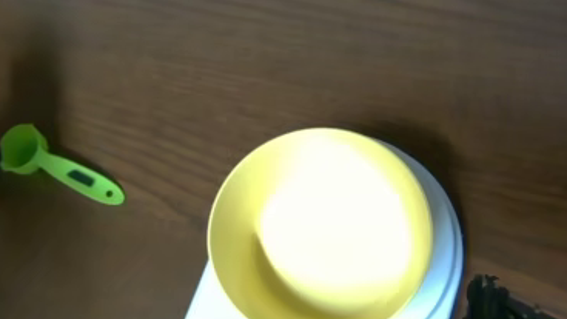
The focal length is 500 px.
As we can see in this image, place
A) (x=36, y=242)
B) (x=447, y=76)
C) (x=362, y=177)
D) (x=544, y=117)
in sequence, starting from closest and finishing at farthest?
(x=362, y=177) → (x=544, y=117) → (x=447, y=76) → (x=36, y=242)

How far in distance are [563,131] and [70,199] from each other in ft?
1.22

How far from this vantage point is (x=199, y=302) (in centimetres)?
33.2

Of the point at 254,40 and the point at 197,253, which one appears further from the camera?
the point at 254,40

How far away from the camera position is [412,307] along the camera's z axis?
11.40 inches

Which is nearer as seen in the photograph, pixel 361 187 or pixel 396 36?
pixel 361 187

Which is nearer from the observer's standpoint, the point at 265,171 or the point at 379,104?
the point at 265,171

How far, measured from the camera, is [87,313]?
1.220 feet

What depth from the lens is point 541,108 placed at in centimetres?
35.9

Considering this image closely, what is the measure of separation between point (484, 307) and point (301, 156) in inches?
8.39

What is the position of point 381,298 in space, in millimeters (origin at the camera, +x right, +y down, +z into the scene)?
(52, 76, 283)

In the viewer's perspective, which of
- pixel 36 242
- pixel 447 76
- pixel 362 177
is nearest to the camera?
pixel 362 177

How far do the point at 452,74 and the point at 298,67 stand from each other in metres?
0.11

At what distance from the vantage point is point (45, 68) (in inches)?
19.31

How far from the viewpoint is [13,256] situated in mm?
409

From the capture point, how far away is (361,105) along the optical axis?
0.39 m

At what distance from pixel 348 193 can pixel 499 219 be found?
0.10m

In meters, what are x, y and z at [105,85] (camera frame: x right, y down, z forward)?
(-0.170, -0.071, 0.460)

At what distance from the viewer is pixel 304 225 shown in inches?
12.47

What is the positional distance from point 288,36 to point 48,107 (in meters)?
0.24

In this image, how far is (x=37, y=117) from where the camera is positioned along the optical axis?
46.6 centimetres

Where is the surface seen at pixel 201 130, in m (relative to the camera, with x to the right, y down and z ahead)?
(-0.070, -0.024, 0.414)

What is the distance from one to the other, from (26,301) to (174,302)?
13.8cm
